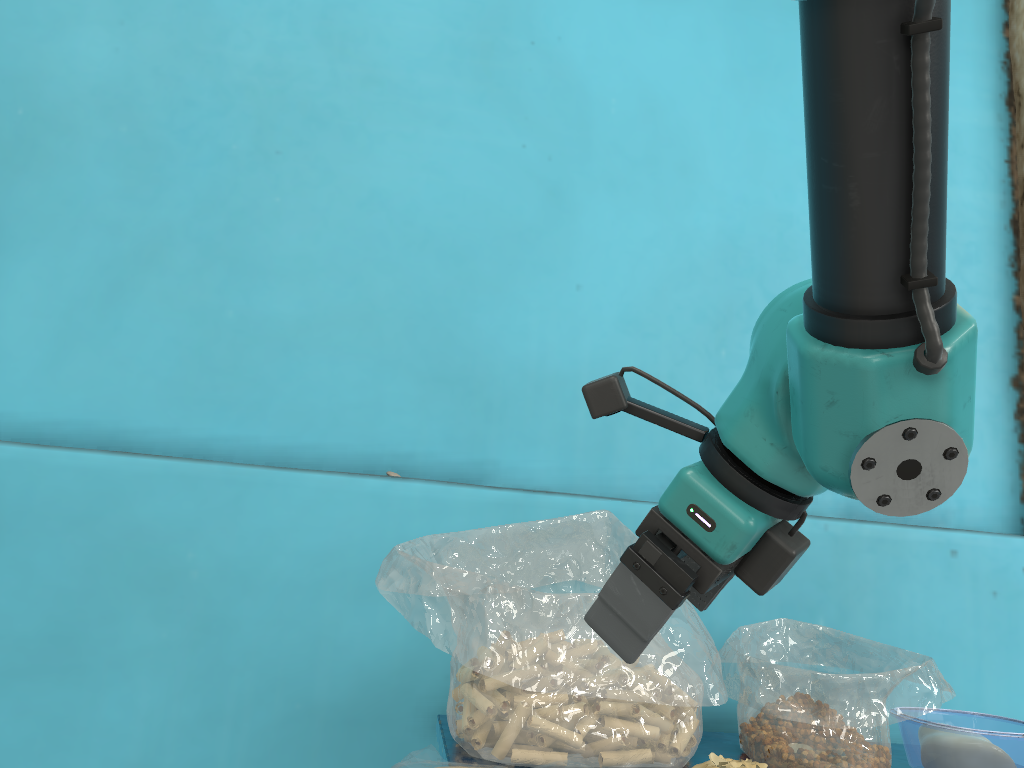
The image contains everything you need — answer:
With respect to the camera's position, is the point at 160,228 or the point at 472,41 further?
the point at 472,41

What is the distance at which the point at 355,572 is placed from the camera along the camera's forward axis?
3.160ft

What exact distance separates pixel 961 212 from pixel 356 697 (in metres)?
1.023

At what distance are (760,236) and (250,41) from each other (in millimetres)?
720

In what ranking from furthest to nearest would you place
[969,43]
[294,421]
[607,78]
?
[969,43] > [607,78] > [294,421]

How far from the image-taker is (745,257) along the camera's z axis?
3.809 ft

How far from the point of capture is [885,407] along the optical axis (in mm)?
368

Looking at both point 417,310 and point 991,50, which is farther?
point 991,50

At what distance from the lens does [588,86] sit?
3.873 ft

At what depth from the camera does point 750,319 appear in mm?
1145

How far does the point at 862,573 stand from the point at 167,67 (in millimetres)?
1068

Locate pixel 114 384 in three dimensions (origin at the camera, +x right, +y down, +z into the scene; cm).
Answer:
(-47.0, 0.1, 102.8)

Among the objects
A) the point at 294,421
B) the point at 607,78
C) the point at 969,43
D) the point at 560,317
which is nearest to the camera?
the point at 294,421

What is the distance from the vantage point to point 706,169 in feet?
3.867

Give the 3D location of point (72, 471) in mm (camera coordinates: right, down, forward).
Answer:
(-479, 95, 946)

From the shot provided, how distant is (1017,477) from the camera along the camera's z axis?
3.770 feet

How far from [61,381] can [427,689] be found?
55.6 cm

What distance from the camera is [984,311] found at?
119.0 cm

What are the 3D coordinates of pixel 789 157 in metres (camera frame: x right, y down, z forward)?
(0.383, -0.312, 1.198)

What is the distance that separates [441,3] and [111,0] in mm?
425

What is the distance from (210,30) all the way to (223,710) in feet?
2.742

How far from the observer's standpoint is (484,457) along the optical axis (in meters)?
1.066

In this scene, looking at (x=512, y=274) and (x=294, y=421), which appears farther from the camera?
(x=512, y=274)
